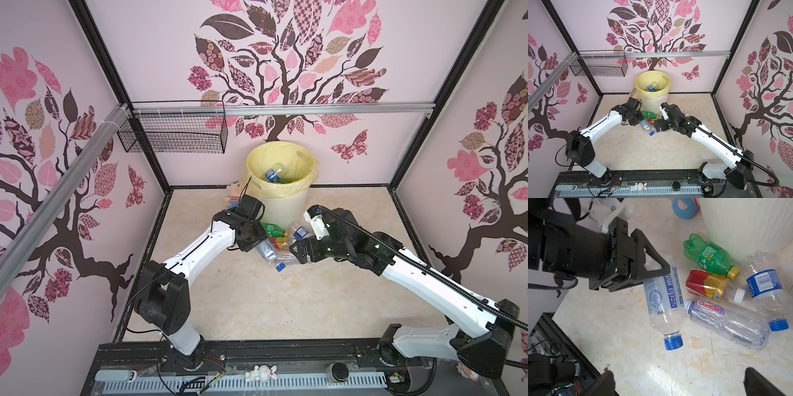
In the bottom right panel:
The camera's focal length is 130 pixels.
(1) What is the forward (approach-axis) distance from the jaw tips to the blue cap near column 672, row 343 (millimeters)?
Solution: 107 mm or so.
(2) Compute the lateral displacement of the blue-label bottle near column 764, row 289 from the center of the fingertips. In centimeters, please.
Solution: Best guess: 17.2 cm right.
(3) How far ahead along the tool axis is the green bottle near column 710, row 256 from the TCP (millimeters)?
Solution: 262 mm more.
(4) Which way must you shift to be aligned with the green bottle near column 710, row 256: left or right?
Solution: Right, as far as I can tell.
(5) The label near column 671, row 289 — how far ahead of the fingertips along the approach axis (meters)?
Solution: 0.149 m or so.
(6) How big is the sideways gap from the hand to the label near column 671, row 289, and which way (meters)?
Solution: It comes to 0.010 m left.
